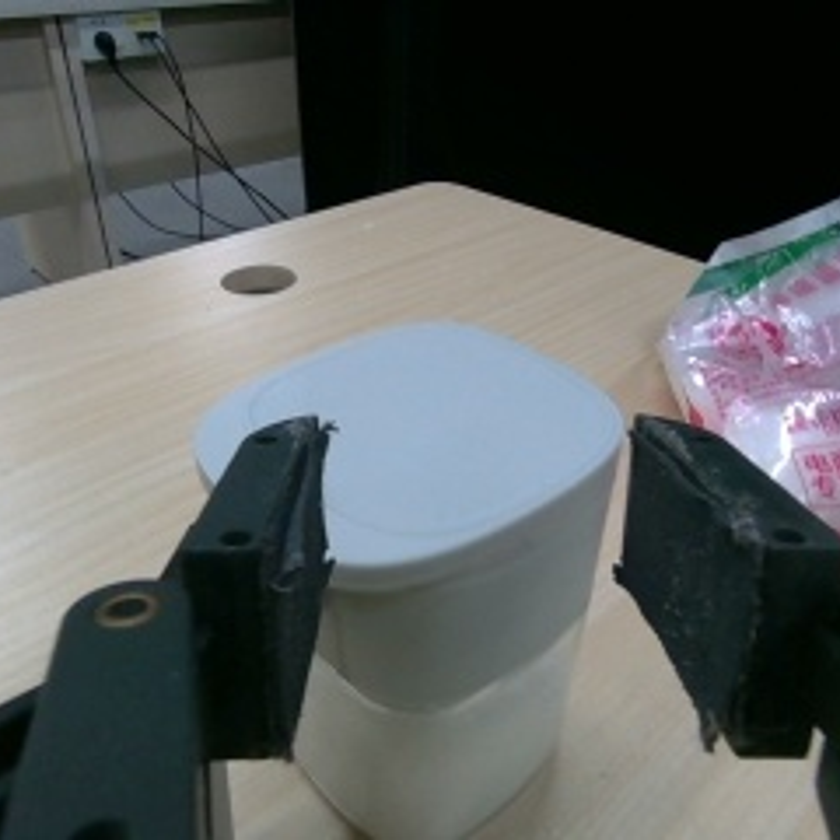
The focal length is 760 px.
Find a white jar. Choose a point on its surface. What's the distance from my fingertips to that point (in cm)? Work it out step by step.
Where the fingertips would meet: at (481, 470), depth ≈ 11.4 cm
White jar: at (411, 526), depth ≈ 13.8 cm
Ahead = object depth - fingertip depth = 13.8 - 11.4 = 2.4 cm
Right of the fingertips ≈ -1.1 cm
Down from the fingertips ≈ 1.2 cm
Distance = √(ahead² + right² + down²) = √(2.4² + (-1.1)² + 1.2²) = 2.9 cm
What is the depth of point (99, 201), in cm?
157.5
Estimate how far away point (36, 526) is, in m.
0.300
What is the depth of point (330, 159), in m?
1.507
